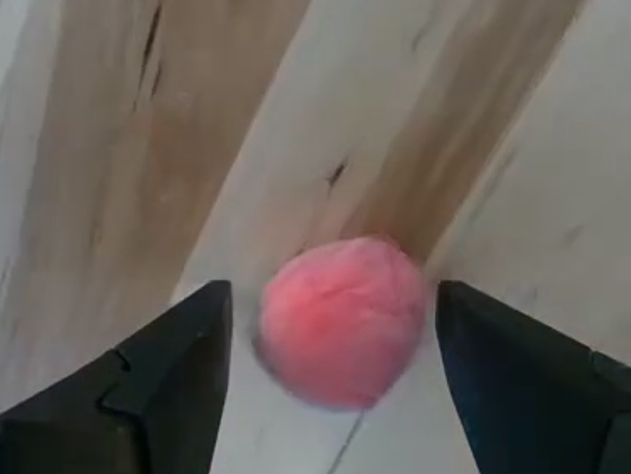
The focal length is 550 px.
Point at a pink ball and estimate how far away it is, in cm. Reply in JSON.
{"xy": [346, 294], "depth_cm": 9.8}
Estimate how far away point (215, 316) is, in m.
0.087
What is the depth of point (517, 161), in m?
0.107
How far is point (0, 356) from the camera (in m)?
0.121
